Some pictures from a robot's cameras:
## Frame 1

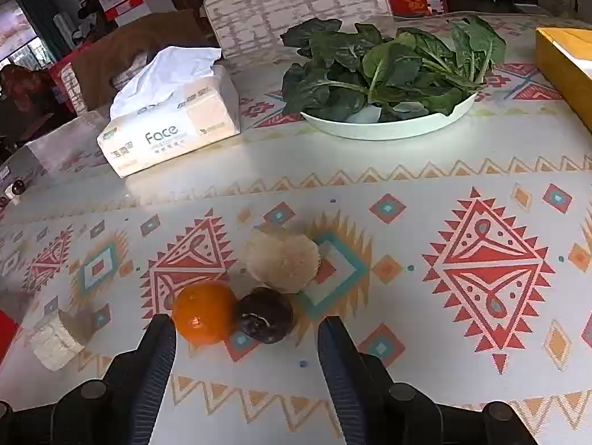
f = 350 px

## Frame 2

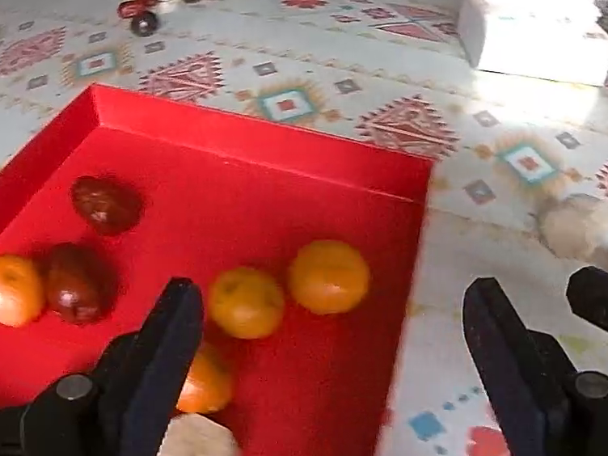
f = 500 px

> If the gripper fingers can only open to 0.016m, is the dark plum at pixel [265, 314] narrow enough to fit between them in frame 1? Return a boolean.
False
